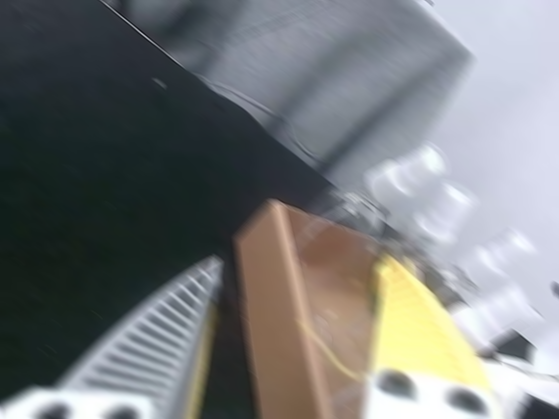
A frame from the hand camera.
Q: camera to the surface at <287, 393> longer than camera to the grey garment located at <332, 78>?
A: No.
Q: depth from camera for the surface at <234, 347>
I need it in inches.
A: 9.8 inches.
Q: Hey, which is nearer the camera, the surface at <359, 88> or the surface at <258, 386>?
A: The surface at <258, 386>.
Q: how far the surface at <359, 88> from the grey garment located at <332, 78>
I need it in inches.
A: 1.8 inches.
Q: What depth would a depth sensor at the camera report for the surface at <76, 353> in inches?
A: 7.7 inches.
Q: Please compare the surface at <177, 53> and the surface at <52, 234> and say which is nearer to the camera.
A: The surface at <52, 234>.
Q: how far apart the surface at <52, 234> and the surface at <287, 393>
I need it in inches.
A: 6.2 inches.
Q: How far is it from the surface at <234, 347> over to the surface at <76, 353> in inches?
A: 3.6 inches.
